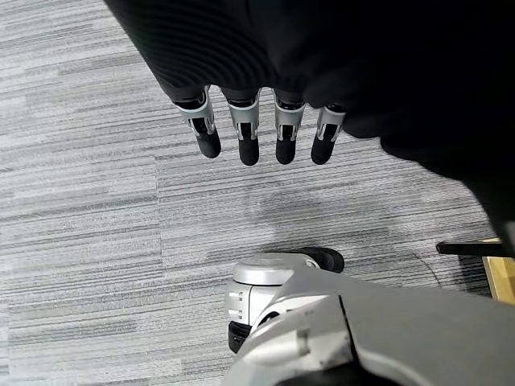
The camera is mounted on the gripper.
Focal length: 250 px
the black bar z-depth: 48.3 centimeters
